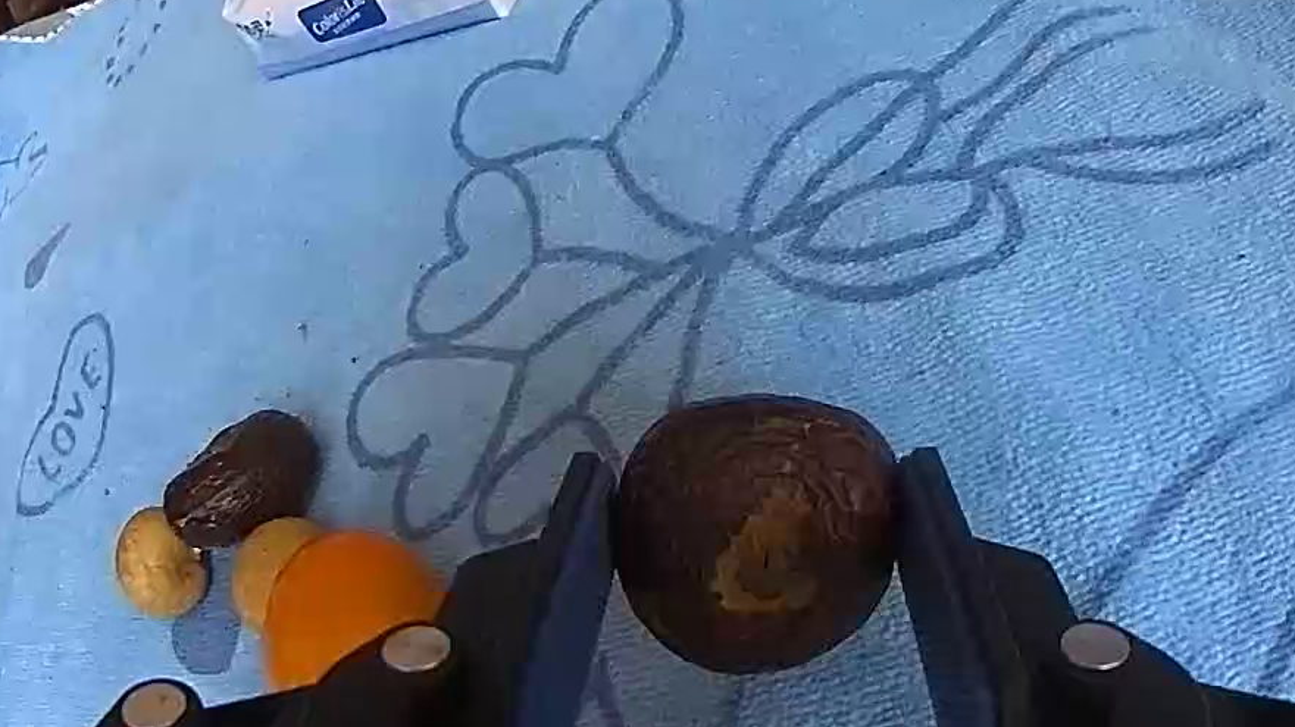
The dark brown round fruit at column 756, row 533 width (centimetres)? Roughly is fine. That'd be about 4 centimetres.
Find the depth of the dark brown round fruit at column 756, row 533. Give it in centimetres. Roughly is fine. The camera is 10 centimetres from the dark brown round fruit at column 756, row 533.
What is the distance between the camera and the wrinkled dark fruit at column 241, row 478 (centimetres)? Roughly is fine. I'd say 17 centimetres.
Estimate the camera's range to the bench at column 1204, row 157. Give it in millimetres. That's 168 millimetres.
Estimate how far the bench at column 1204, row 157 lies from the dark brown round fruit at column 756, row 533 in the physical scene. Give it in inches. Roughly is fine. ~5 inches
